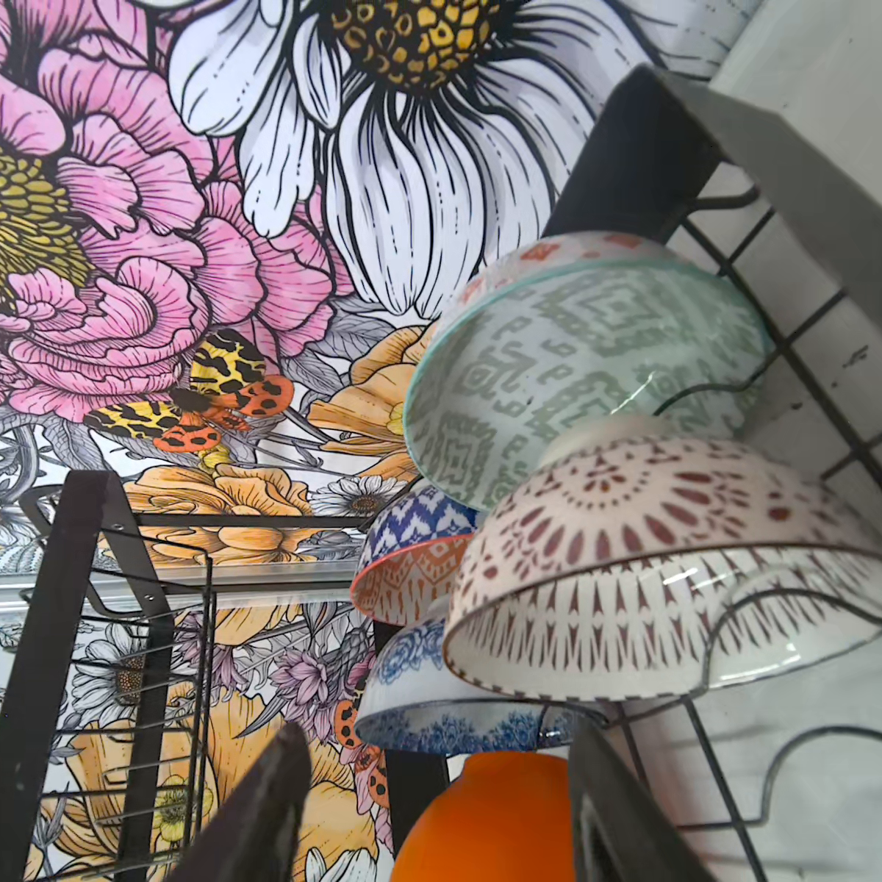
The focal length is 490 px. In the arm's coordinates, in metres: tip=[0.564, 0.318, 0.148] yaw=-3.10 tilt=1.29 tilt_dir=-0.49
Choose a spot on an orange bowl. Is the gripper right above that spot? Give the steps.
Orange bowl: pixel (489, 817)
Going straight down, the gripper lands at: (841, 676)
Error right in the picture ≈ -0.083 m
Error up in the picture ≈ -0.071 m
Picture right, in the arm's axes = (cos(yaw), sin(yaw)) = (cos(-3.10), sin(-3.10)) = (-0.999, -0.042)
Picture up, in the arm's axes = (-sin(yaw), cos(yaw)) = (0.042, -0.999)
Move = error right * picture right + error up * picture up = -0.083 * (-0.999, -0.042) + (-0.071) * (0.042, -0.999) = (0.080, 0.074) m
New position = tip + move = (0.564, 0.318) + (0.080, 0.074) = (0.644, 0.392) m
Length of the move = sqrt(0.080^2 + 0.074^2) = 0.109 m
Lined up (within 0.02 m)? 0.109 >= 0.02, so no
